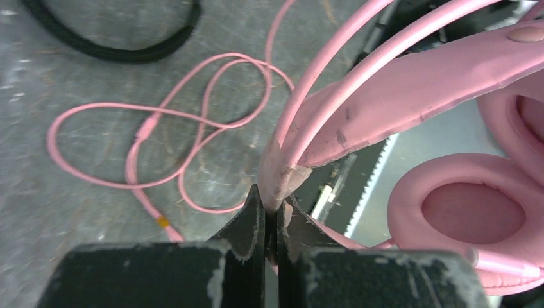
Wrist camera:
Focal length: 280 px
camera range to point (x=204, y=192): 32.4 cm.
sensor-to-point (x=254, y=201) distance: 11.5 cm.
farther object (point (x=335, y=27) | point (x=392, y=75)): Point (x=335, y=27).
